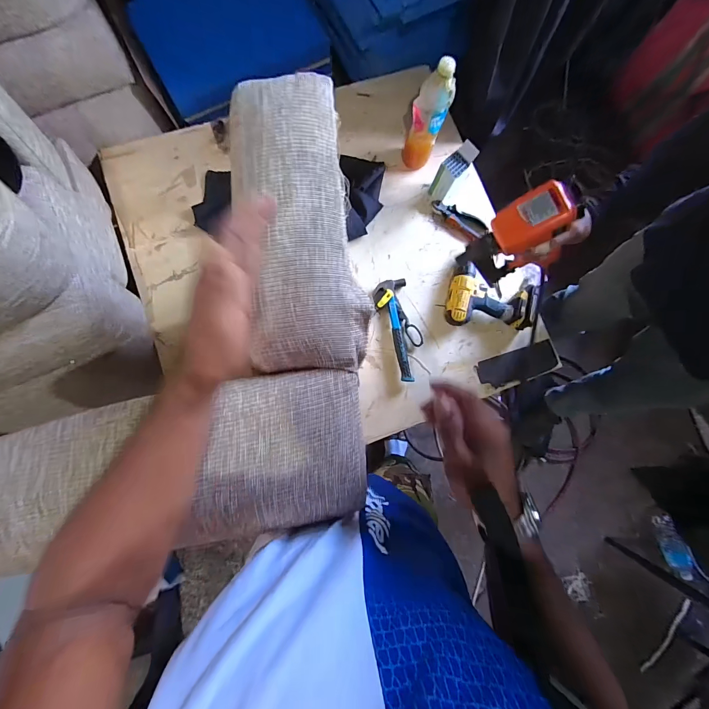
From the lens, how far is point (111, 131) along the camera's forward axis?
0.85 meters

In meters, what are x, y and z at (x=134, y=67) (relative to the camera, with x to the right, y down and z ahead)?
(-0.522, -0.681, 0.795)

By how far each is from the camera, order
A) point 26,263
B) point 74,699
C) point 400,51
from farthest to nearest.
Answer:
point 400,51, point 26,263, point 74,699

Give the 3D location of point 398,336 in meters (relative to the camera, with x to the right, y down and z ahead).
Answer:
(0.111, -0.044, 0.835)

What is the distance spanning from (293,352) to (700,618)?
172.8cm

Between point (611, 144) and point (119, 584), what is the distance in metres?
2.02

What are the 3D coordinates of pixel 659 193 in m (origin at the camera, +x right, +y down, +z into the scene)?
(0.609, -0.321, 0.668)

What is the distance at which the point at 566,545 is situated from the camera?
1228 mm

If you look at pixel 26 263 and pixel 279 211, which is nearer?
pixel 279 211

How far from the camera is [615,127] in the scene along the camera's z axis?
4.542 ft

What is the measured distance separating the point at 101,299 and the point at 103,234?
22.3 centimetres

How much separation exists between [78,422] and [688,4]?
6.413ft

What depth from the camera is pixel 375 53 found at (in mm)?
921

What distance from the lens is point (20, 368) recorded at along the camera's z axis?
1.926 feet

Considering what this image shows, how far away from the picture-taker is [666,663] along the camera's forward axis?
1230mm

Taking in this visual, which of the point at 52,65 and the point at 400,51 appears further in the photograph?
the point at 400,51

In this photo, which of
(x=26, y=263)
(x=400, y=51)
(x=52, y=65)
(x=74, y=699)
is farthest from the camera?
(x=400, y=51)

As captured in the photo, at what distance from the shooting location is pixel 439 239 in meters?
0.91

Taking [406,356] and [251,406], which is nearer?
[251,406]

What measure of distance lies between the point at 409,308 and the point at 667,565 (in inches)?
52.00

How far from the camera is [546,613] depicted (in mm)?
295

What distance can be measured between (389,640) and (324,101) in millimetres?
538

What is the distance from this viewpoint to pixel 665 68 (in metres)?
1.19
